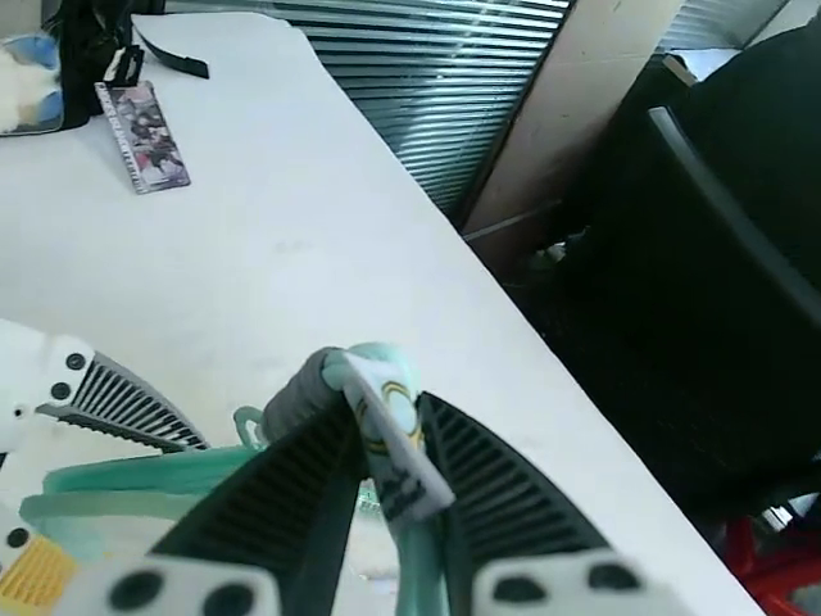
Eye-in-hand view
<question>Measured side to side, is the printed card larger than 90 millimeters? Write 1 for yes and 0 for no.</question>
<answer>0</answer>
<question>Estimate depth: the dark bag. I need it in millimeters.</question>
<answer>459 millimeters</answer>
<question>Give the depth of the black chair relative to the camera. I need it in millimeters.</question>
<answer>558 millimeters</answer>
<question>If I'm looking through this camera, how far away is the pale teal zipper pull tag? I need it in millimeters.</question>
<answer>112 millimeters</answer>
